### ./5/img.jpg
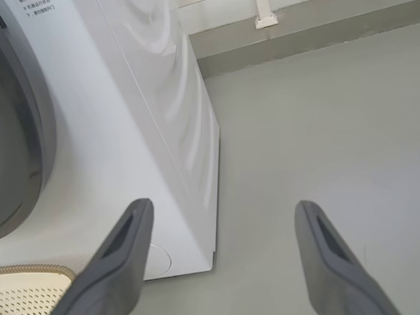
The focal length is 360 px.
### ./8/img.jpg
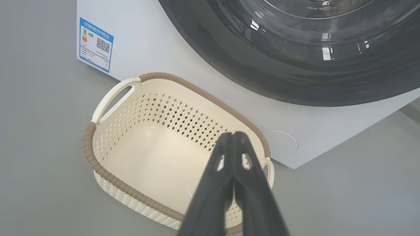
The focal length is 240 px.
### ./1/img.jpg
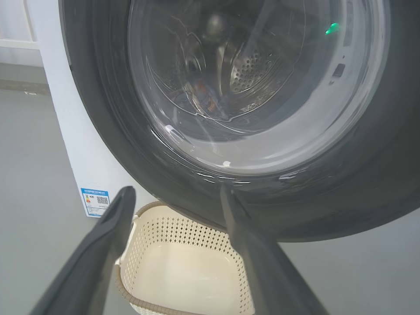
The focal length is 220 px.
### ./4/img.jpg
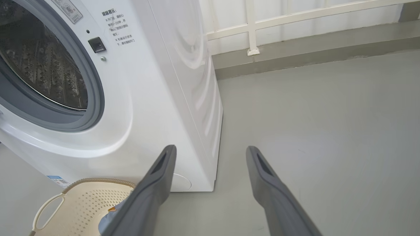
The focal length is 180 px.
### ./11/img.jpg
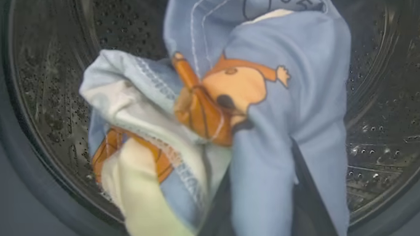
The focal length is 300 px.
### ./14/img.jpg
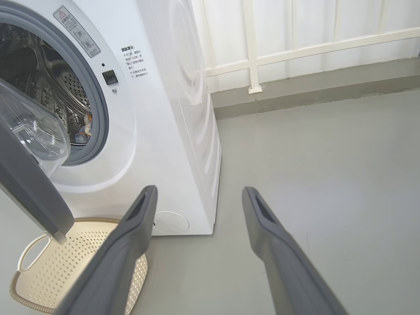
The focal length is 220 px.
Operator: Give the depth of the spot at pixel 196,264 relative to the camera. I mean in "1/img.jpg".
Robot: 21.5 in
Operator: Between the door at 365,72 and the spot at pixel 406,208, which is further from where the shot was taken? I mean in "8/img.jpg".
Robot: the spot at pixel 406,208
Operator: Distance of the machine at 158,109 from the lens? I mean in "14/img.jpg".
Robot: 14.5 in
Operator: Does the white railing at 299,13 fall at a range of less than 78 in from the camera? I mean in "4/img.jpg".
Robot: yes
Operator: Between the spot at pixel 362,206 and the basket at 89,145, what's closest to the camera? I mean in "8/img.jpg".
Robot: the basket at 89,145
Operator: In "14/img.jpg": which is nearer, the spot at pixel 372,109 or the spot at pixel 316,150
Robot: the spot at pixel 316,150
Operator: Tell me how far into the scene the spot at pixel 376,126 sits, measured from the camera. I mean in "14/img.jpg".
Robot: 32.4 in
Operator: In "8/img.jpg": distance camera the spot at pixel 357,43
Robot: 12.1 in
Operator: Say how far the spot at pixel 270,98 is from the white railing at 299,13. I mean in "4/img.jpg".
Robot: 21.3 in
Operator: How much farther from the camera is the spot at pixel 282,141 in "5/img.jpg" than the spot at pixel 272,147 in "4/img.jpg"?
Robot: 7.7 in
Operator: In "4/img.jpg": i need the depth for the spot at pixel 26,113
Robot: 16.0 in
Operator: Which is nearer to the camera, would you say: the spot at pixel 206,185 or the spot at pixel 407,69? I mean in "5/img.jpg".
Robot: the spot at pixel 206,185
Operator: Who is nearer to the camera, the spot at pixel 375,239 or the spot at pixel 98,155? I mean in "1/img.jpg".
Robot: the spot at pixel 98,155
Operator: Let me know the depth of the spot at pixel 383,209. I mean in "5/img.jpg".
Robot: 22.5 in
